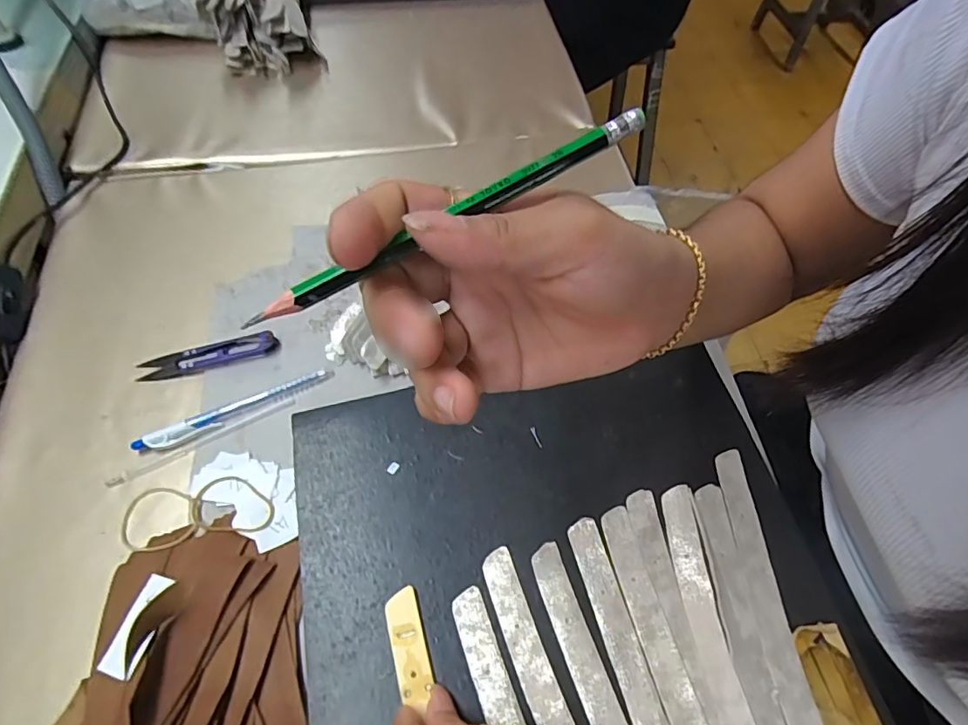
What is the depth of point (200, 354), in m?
0.394
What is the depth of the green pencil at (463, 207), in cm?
17.4
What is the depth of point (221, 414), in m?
0.376
